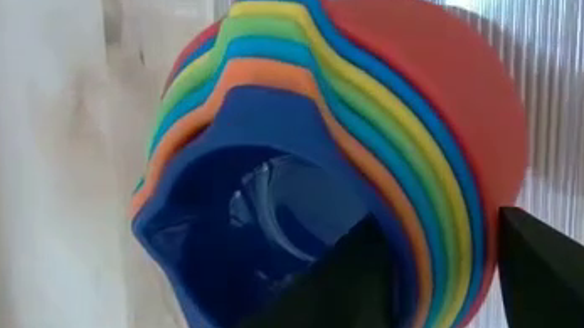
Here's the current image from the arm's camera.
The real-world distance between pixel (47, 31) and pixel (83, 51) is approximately 0.8 inches.
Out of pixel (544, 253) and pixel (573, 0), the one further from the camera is pixel (573, 0).
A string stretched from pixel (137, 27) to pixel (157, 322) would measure 4.7 inches.
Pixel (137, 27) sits 8.4 inches from the camera.
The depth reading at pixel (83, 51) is 9.0 inches.
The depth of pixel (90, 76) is 9.1 inches.
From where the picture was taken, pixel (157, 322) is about 9.6 inches away.
